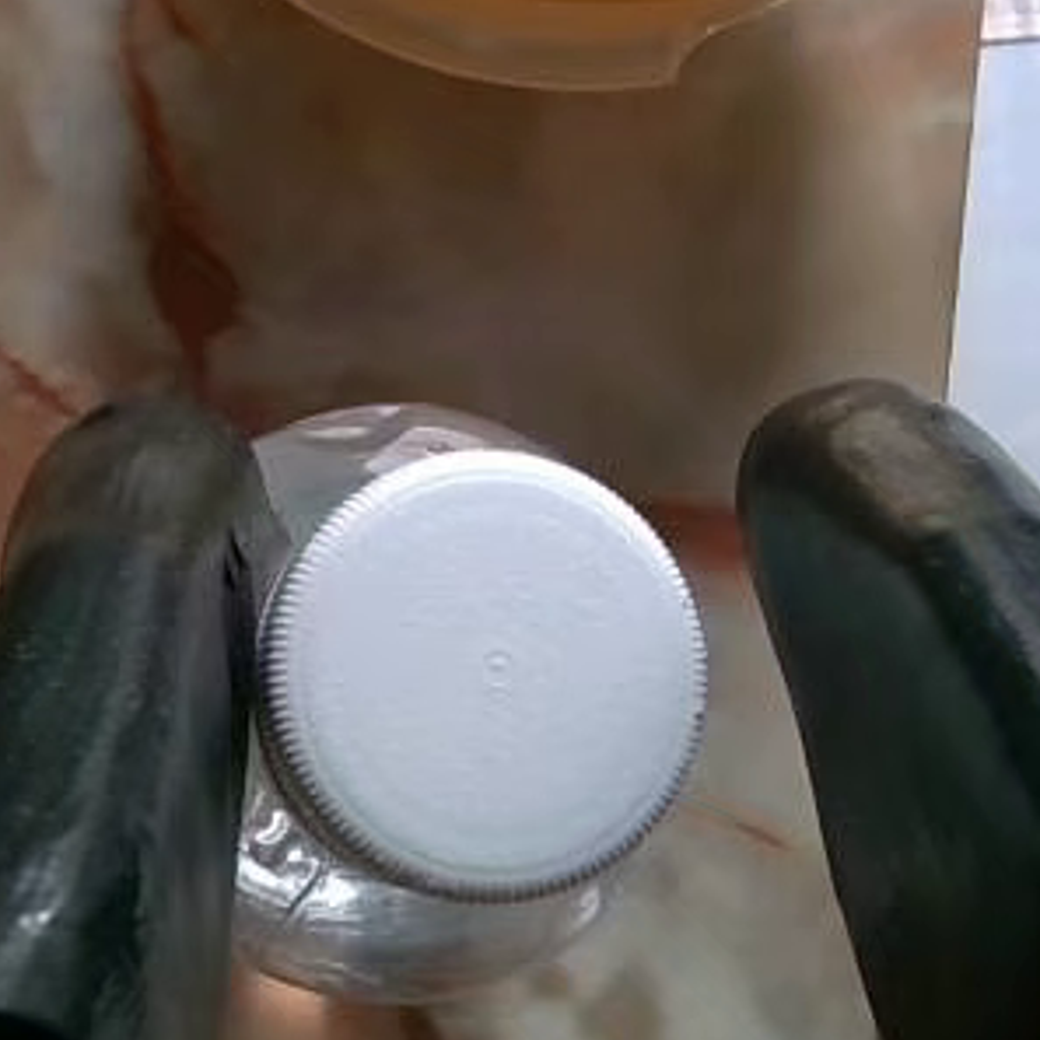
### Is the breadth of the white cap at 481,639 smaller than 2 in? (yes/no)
yes

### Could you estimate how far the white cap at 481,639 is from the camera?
8.9 cm from the camera.

